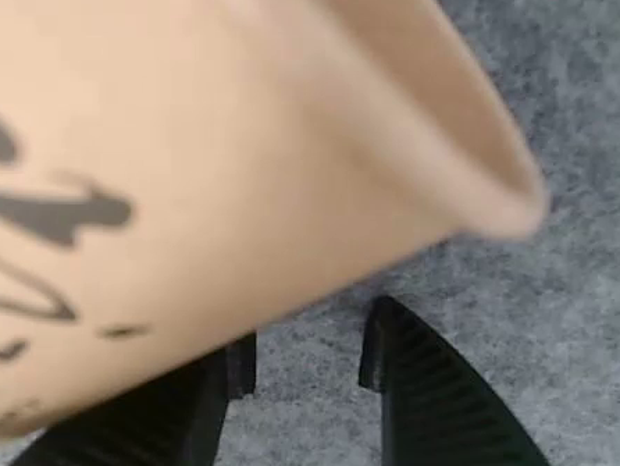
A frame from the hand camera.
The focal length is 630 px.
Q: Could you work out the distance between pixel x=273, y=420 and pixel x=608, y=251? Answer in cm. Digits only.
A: 7.6
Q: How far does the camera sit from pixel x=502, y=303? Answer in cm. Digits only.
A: 12.6
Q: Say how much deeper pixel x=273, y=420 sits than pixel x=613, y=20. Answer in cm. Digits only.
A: 3.3
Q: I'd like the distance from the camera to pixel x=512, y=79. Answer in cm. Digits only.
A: 10.8
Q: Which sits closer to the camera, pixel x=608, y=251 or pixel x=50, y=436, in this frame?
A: pixel x=50, y=436
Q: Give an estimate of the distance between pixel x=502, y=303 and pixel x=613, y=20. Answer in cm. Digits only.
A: 5.5
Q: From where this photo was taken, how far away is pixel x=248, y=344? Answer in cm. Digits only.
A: 12.2
